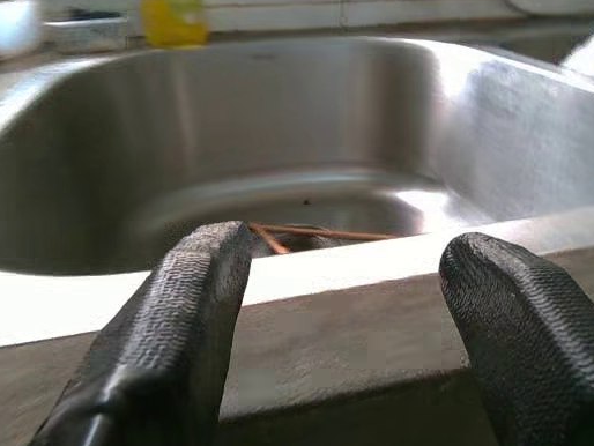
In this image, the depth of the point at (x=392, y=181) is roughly 62.2 cm.
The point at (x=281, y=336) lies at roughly 13.5 cm from the camera.
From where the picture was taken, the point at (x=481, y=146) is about 51.0 cm away.
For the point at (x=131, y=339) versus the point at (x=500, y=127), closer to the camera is the point at (x=131, y=339).
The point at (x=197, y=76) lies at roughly 55.7 cm from the camera.
